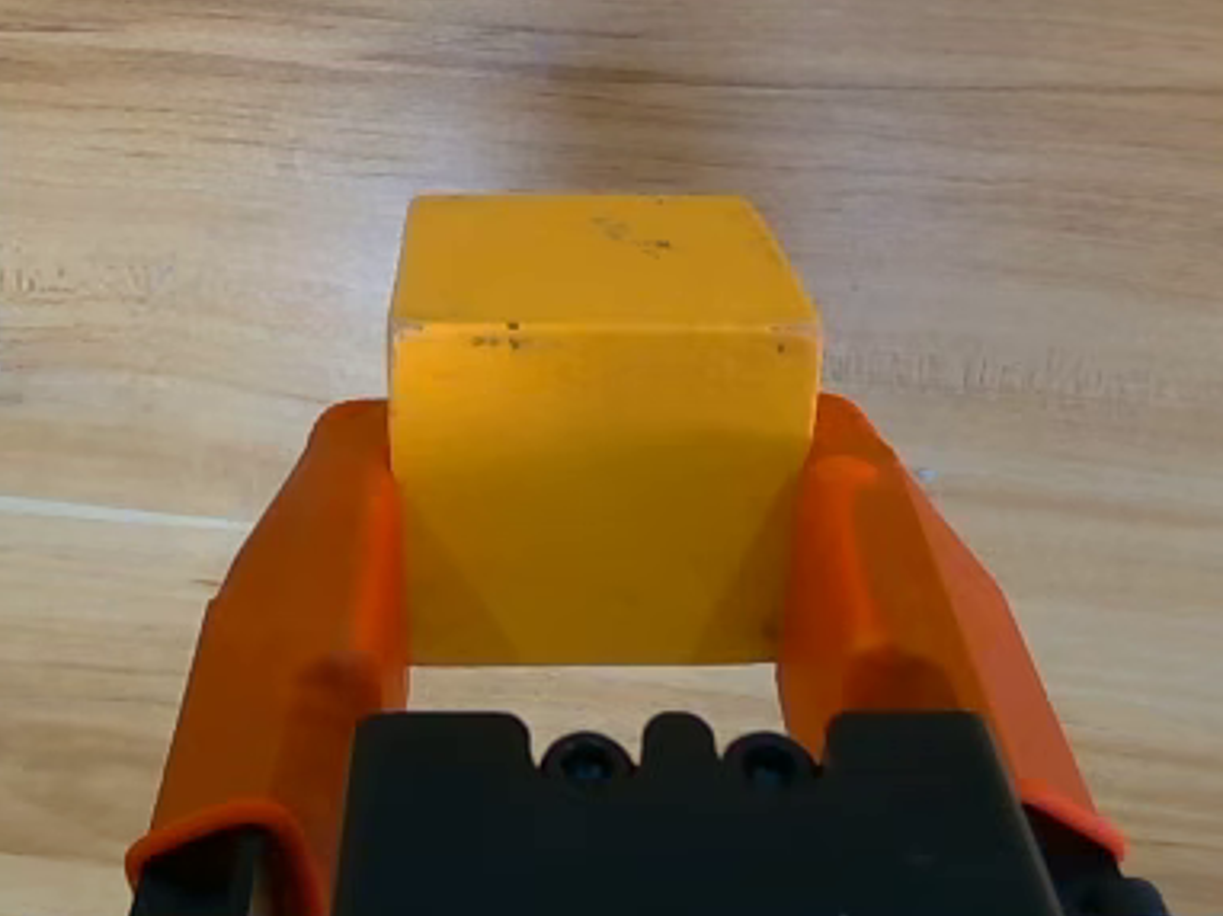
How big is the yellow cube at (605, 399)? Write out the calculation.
Real size ≈ 5.3 cm
Opposite edges: (605, 196), (605, 661)
Size in the image = 661 - 196 = 465 px
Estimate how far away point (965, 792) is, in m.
0.077
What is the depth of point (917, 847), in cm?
7.3
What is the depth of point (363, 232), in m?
0.239
